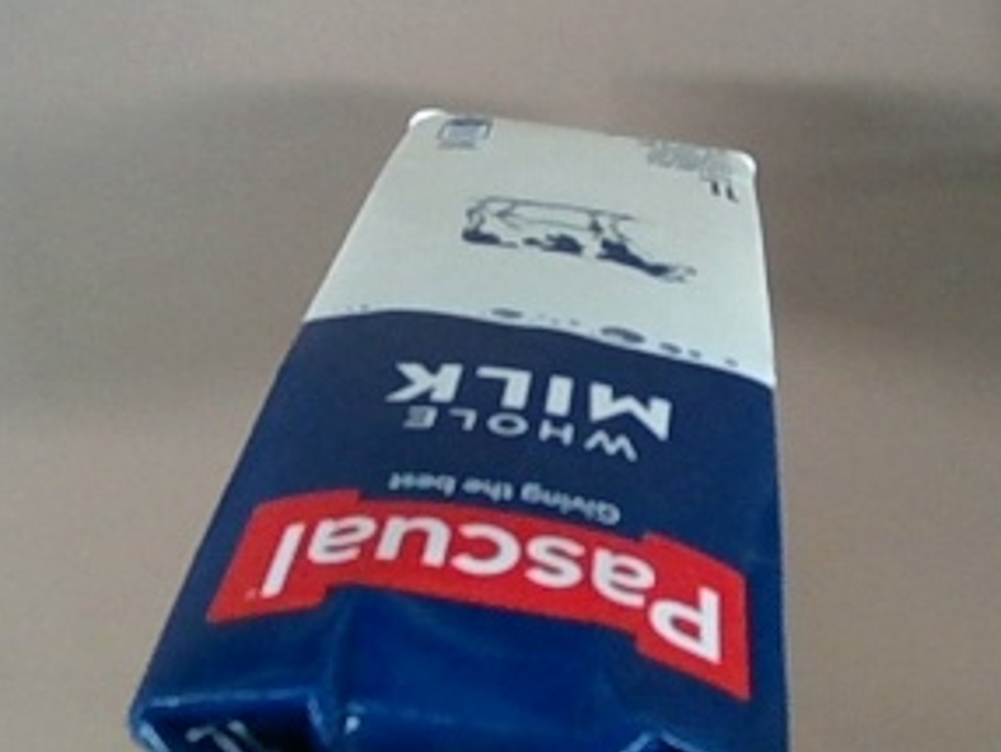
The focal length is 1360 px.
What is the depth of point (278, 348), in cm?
45.9
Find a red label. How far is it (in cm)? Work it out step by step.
Position in the image: (663, 592)
Endpoints: (240, 549), (743, 622)
Span in the image = √((743 − 240)² + (622 − 549)²) = 508 px
True span ≈ 5.4 cm
Depth = focal length × true span ÷ span in the image = 1360 × 5.4 ÷ 508 = 14.5 cm
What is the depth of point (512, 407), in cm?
17.3
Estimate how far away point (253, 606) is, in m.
0.138
